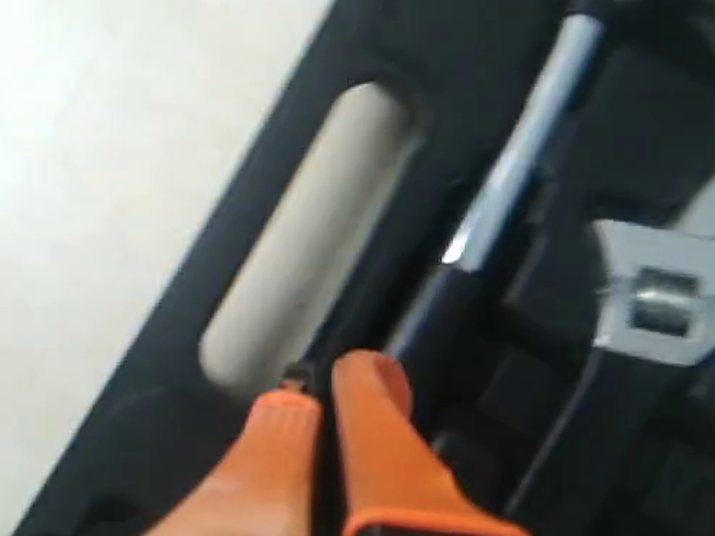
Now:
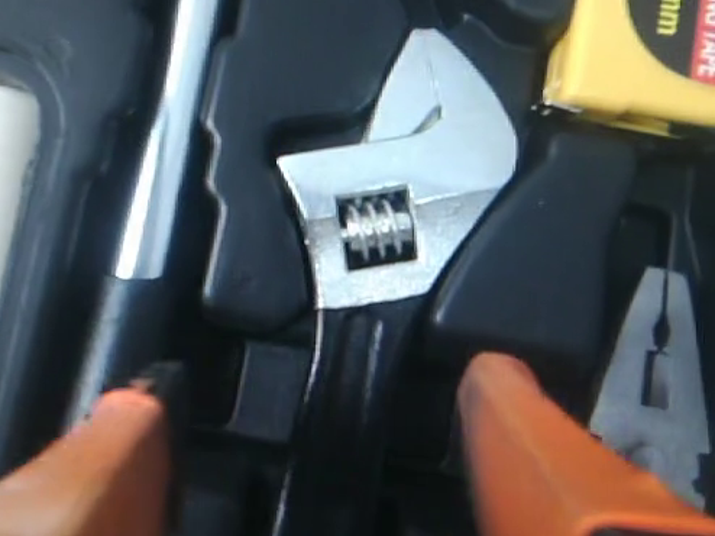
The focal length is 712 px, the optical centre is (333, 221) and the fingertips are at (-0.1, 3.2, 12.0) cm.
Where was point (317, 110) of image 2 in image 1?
[638, 191]
